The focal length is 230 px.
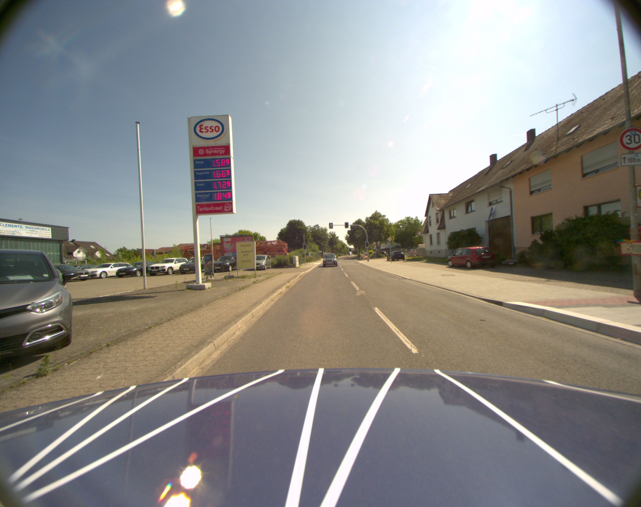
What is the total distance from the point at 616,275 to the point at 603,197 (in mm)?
4829

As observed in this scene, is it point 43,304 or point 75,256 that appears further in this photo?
point 75,256

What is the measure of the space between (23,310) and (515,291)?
39.4 ft

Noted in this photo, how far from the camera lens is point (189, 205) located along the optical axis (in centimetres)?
913

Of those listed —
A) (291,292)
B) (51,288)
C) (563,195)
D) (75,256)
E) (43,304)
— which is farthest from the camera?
(75,256)

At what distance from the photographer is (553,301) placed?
6.46 metres

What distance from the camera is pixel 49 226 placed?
2151 cm

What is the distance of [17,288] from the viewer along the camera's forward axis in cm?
346

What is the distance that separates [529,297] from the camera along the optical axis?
6970 mm

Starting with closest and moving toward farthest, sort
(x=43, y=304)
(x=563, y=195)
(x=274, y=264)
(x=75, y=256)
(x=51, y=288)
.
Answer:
1. (x=43, y=304)
2. (x=51, y=288)
3. (x=563, y=195)
4. (x=274, y=264)
5. (x=75, y=256)

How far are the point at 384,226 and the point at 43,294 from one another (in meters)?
58.5

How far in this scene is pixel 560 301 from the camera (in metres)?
6.27

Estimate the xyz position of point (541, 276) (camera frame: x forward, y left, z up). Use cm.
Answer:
(1092, -1067, -98)

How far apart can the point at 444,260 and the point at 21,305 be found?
2981 centimetres

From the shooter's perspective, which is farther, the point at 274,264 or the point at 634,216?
the point at 274,264

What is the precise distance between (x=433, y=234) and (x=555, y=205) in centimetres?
2160

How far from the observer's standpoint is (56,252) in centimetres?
2240

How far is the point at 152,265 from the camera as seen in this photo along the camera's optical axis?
21805 millimetres

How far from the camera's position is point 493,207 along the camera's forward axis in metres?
20.7

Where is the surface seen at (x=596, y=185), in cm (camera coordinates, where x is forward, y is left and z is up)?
(1190, -1453, 370)

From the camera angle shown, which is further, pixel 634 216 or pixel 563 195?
pixel 563 195

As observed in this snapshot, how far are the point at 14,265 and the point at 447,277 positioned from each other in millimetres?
15438

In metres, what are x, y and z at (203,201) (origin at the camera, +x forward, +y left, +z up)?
(9.32, 4.88, 2.23)
